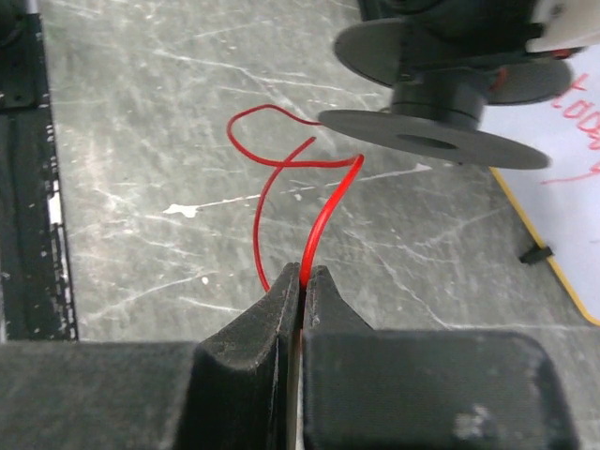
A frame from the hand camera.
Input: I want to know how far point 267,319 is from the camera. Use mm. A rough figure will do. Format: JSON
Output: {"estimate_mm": 92}
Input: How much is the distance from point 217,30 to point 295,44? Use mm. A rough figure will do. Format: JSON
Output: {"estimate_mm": 99}
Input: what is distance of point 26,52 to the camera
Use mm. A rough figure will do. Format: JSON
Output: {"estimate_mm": 470}
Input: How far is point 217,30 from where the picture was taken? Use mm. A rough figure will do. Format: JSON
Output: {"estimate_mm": 511}
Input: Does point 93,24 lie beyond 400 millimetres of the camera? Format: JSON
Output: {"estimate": true}
